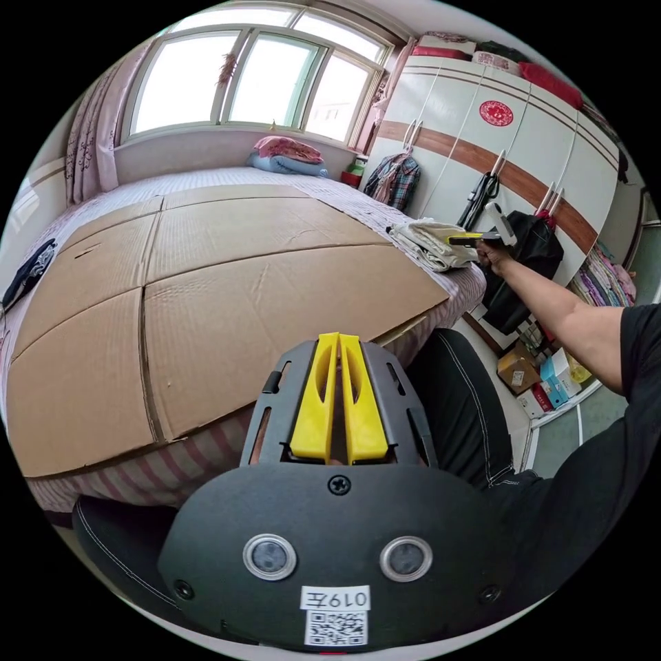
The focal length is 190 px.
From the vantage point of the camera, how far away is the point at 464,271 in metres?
0.749

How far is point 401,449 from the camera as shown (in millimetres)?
61

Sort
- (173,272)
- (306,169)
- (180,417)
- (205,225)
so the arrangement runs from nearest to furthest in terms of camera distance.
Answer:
(180,417) < (173,272) < (205,225) < (306,169)

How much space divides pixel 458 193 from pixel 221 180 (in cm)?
193.1

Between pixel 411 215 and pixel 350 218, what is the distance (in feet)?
5.016

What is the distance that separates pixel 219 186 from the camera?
66.6 centimetres

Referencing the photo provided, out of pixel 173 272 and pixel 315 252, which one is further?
pixel 315 252

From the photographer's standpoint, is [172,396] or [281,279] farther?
[281,279]

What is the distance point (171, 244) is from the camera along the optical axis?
31.1 cm

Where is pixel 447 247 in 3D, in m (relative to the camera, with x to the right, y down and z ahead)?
(0.394, -0.300, 0.557)

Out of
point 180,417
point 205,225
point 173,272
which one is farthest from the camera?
point 205,225

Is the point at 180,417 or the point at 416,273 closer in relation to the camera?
the point at 180,417

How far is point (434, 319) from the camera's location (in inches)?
17.86

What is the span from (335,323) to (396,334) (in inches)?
4.72

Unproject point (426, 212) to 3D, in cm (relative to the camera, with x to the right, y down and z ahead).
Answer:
(94.4, -123.6, 159.0)

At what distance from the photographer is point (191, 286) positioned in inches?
10.13

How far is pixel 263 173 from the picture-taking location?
1131mm

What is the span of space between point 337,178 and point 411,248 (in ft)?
7.357

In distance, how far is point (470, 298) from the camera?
2.370 feet

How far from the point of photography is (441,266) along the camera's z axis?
59.6 cm

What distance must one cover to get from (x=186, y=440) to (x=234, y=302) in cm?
19.6

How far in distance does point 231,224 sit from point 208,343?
384mm

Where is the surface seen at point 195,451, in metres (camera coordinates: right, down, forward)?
(-0.153, 0.129, 0.160)
